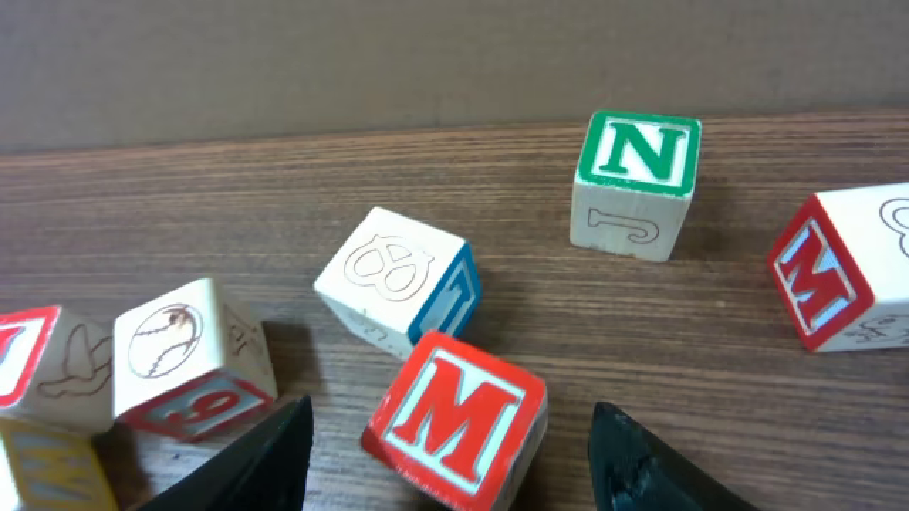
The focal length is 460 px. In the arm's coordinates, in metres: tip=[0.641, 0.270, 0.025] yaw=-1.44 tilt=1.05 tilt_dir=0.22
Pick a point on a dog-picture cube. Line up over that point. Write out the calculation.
Dog-picture cube: pixel (395, 286)
Spot straight below the gripper: (449, 423)
Error right in the image ≈ -0.013 m
Error up in the image ≈ 0.033 m
Image right, in the arm's axes = (cos(yaw), sin(yaw)) = (cos(-1.44), sin(-1.44)) = (0.130, -0.991)
Image up, in the arm's axes = (-sin(yaw), cos(yaw)) = (0.991, 0.130)
Move = error right × image right + error up × image up = -0.013 × (0.130, -0.991) + 0.033 × (0.991, 0.130) = (0.031, 0.017) m
Target = tip + move = (0.641, 0.270) + (0.031, 0.017) = (0.672, 0.287) m
Distance to move = √(0.031² + 0.017²) = 0.035 m
Lined up before the move (within 0.02 m)? 0.035 ≥ 0.02, so no
